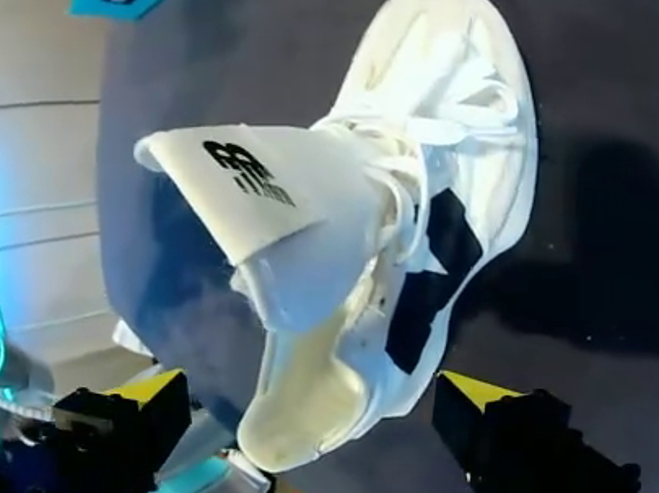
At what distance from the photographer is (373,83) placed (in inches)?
5.65

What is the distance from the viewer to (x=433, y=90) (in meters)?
0.12

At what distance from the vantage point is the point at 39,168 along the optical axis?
1.27 metres

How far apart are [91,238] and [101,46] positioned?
1.11 meters

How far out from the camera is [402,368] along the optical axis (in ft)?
0.54

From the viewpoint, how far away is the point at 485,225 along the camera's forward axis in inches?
5.89

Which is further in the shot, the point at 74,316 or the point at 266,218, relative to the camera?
the point at 74,316

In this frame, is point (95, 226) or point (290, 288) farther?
point (95, 226)

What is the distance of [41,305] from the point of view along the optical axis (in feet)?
4.83

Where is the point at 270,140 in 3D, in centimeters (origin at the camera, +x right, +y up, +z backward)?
(-1.6, 3.0, -9.2)

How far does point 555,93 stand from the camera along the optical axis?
14.7 centimetres

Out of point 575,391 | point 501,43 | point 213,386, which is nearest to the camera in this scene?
point 501,43

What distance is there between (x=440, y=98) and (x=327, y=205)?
6.9 centimetres

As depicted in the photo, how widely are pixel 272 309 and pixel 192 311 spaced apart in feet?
1.33

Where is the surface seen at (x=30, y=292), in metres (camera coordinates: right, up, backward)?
(-1.722, -0.256, -1.405)

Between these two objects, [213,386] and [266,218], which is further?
[213,386]

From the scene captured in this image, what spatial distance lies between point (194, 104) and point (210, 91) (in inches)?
1.51

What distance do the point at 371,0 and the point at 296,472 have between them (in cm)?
48.1

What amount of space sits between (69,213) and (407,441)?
2008 millimetres

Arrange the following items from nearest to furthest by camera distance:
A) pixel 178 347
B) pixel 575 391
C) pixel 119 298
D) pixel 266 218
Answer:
pixel 266 218 < pixel 575 391 < pixel 178 347 < pixel 119 298

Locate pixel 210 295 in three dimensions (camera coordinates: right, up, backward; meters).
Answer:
(-0.143, -0.059, -0.394)

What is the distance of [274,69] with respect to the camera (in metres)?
0.27

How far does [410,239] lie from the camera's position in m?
0.13
